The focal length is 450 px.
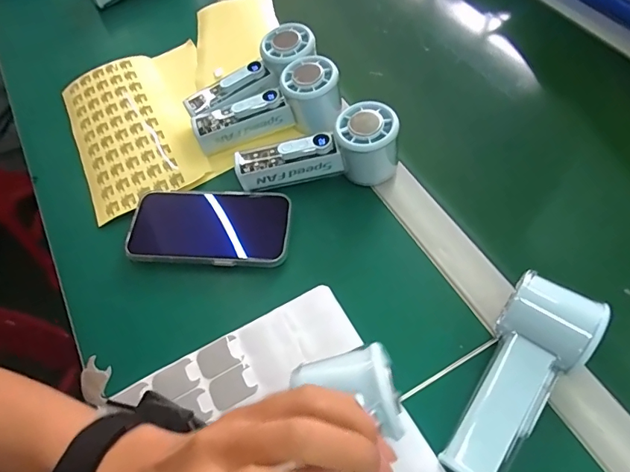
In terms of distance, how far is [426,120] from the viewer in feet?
3.551

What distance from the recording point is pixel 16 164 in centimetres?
80.2

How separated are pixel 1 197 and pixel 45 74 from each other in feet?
1.399

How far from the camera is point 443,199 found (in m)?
1.151

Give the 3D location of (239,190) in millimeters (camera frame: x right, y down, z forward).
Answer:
(-73, -44, 439)

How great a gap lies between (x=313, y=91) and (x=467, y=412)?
309 millimetres

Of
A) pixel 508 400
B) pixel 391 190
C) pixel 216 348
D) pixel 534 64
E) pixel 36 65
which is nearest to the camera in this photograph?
pixel 508 400

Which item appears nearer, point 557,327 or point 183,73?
point 557,327

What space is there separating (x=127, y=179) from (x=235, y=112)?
0.427 ft

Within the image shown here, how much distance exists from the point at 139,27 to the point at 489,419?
0.664 meters

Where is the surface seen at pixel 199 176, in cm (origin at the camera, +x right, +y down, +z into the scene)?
(-11.8, -6.1, 46.2)

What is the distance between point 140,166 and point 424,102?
0.778 m

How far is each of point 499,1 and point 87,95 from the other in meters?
0.724

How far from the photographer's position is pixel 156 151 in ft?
1.562

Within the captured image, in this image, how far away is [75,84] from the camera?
0.534 metres

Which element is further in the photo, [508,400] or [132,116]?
[132,116]

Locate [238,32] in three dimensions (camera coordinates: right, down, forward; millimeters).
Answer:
(-101, -271, 602)

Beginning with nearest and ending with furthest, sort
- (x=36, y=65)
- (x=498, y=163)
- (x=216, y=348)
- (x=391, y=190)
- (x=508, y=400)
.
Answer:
(x=508, y=400), (x=216, y=348), (x=391, y=190), (x=36, y=65), (x=498, y=163)

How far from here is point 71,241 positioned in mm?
466

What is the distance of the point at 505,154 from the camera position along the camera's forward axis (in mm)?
1067

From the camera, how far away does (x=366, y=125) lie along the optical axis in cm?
40.5

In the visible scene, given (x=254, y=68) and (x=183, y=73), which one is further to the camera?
(x=183, y=73)

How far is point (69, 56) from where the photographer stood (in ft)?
2.204
